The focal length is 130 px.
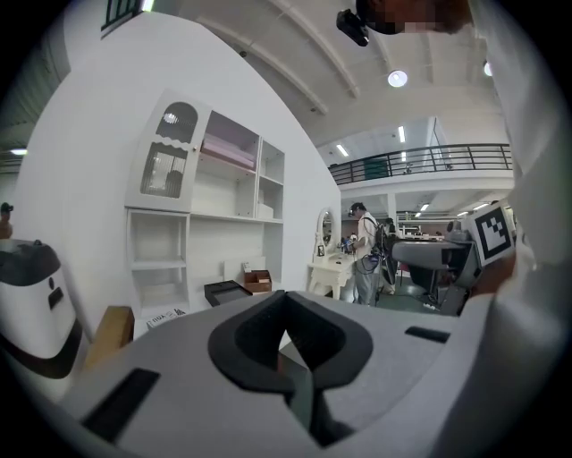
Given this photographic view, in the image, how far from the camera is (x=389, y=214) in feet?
11.763

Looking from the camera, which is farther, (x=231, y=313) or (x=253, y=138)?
(x=253, y=138)

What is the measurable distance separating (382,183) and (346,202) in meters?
1.365

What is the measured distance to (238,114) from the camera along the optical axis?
1.013 m

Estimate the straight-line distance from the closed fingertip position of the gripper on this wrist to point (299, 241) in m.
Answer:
1.564

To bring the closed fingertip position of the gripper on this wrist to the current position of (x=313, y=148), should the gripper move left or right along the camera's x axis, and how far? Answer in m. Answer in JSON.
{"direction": "right", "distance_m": 0.441}

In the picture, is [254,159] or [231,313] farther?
[254,159]

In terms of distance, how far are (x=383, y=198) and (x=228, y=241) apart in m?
4.736

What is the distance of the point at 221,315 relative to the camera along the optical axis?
66mm

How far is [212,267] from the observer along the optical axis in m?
0.898

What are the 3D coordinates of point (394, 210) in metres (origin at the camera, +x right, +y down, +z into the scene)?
(3.346, -0.504, 3.476)

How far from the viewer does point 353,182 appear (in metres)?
4.341

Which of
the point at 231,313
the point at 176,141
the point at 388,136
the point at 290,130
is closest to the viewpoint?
the point at 231,313

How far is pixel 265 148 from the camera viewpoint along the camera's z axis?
1048mm

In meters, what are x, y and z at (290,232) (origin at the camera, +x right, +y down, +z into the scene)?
(0.056, 0.059, 1.533)

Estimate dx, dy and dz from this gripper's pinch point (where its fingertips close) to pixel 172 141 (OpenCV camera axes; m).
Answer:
(-0.545, -0.459, 0.352)

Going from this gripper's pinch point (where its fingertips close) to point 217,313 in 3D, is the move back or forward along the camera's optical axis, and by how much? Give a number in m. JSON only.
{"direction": "back", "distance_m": 0.043}

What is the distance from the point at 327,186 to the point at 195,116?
2.186m

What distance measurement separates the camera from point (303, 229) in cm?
171.7

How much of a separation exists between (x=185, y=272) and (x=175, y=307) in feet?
0.700

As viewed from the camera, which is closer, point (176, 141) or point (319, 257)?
point (176, 141)

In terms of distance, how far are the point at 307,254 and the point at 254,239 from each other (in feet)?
2.912

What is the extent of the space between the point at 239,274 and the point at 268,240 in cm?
38.7

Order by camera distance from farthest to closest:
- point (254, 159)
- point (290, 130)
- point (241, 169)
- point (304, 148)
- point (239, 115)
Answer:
point (304, 148) > point (290, 130) > point (239, 115) > point (254, 159) > point (241, 169)

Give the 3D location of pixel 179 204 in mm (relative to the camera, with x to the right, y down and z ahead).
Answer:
(-492, -104, 521)

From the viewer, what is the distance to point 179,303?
0.564 m

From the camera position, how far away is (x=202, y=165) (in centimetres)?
71.7
